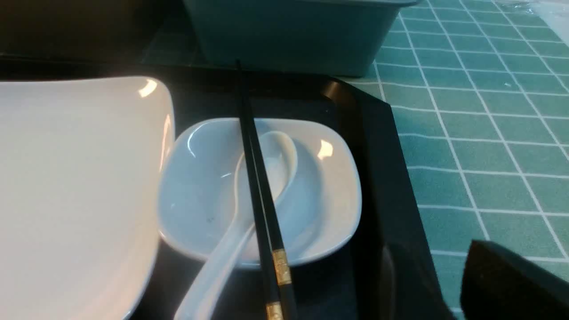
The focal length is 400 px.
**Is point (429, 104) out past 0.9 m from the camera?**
No

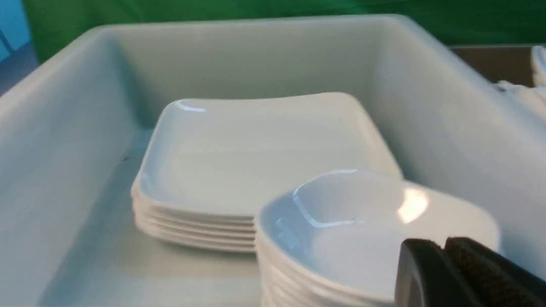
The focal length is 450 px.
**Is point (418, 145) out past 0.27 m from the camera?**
Yes

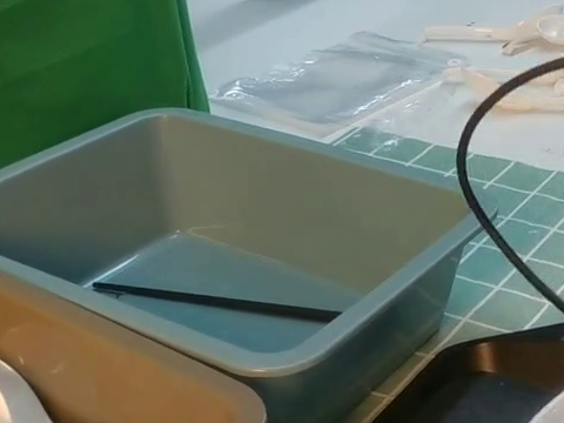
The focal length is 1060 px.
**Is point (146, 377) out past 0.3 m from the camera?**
Yes

